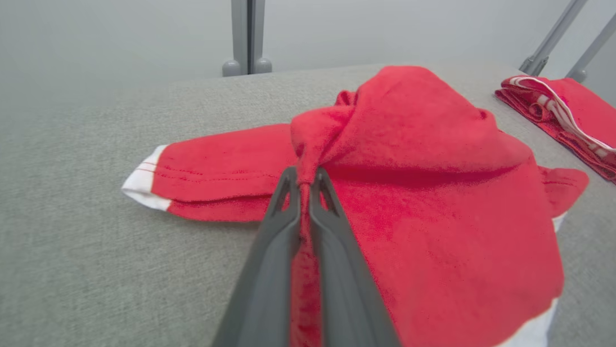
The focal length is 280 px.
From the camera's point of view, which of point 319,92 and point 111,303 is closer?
point 111,303

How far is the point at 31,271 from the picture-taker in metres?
0.14

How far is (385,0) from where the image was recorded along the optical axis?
0.60 meters

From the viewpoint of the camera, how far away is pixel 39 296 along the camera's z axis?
0.13 meters

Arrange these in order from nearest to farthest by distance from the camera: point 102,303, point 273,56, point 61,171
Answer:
point 102,303 < point 61,171 < point 273,56

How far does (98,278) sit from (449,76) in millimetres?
438

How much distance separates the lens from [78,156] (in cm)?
19.7

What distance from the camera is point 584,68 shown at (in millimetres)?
910

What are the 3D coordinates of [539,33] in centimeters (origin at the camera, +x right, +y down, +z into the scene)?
(80.9, -48.8, 89.6)

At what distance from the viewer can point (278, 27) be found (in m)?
0.55

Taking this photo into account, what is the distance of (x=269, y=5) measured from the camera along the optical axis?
516 millimetres

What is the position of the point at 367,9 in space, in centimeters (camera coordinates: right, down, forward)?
(13.4, -37.1, 59.9)

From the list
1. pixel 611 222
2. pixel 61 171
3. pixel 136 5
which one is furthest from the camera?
pixel 136 5

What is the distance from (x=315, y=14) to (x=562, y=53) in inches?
40.25

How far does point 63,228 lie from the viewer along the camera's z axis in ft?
0.52

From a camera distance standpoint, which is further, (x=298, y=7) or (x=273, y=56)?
(x=273, y=56)

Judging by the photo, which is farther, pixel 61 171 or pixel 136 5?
pixel 136 5

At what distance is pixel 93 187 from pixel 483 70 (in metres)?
0.52

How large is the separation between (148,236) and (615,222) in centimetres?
36.1

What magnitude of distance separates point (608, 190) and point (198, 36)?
2.044 ft

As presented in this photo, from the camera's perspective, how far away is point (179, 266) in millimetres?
152

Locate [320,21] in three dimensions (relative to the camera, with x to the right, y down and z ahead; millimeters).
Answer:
(27, -331, 580)
